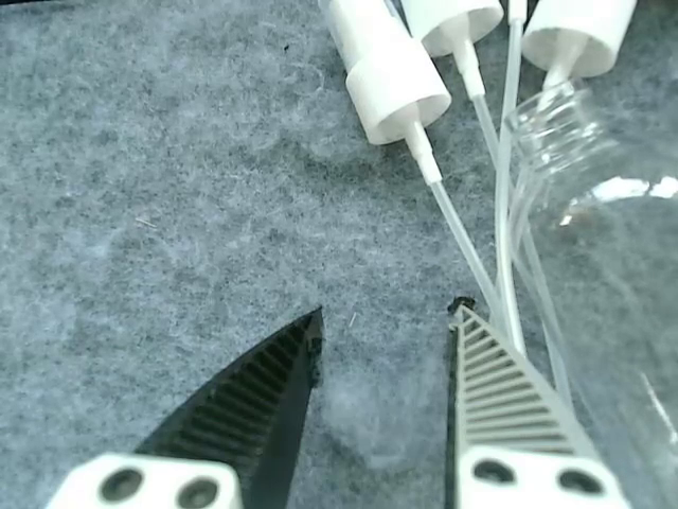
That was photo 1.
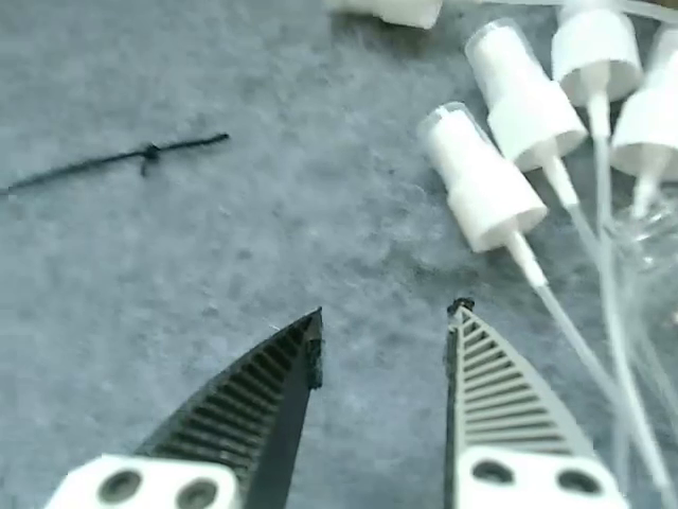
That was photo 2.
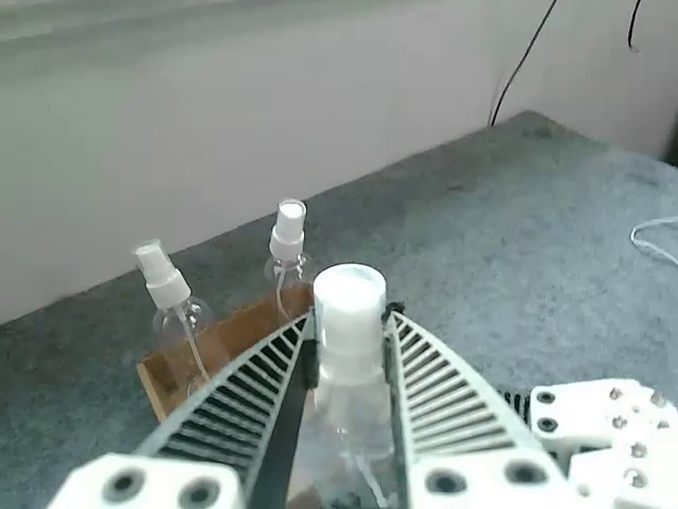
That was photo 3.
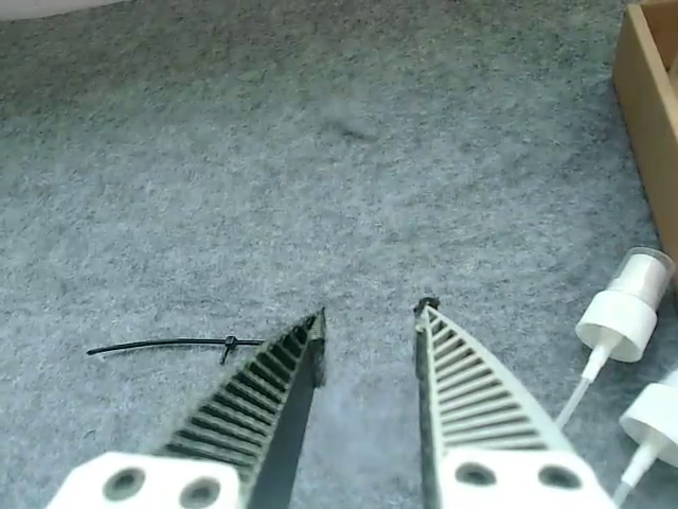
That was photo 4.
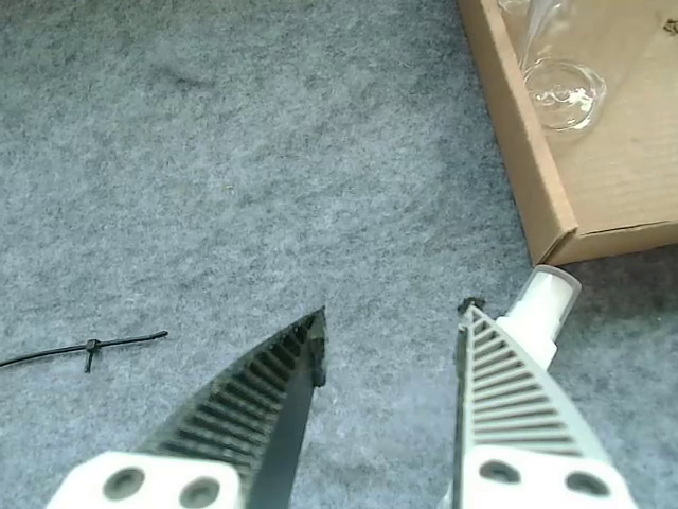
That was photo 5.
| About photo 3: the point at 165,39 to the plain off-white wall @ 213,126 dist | 3 inches |
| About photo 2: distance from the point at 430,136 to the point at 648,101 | 2 inches |
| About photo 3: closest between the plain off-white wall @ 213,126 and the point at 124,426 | the point at 124,426 |
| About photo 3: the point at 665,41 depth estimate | 31 inches |
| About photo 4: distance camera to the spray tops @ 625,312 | 7 inches |
